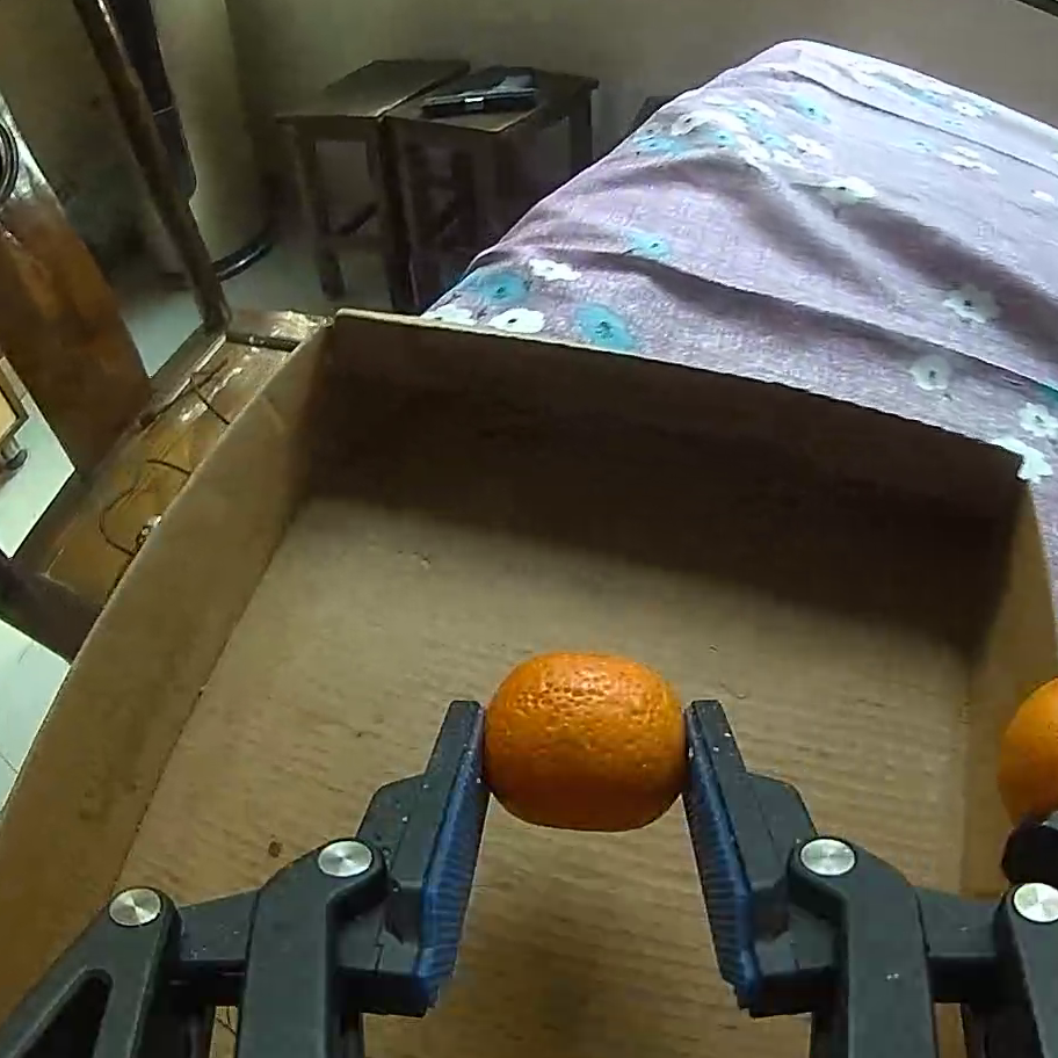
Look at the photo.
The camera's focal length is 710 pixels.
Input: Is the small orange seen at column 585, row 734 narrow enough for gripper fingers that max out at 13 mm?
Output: no
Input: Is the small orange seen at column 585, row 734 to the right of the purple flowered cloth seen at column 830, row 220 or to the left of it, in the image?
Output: left
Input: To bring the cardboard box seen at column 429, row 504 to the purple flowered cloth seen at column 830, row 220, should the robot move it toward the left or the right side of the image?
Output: right
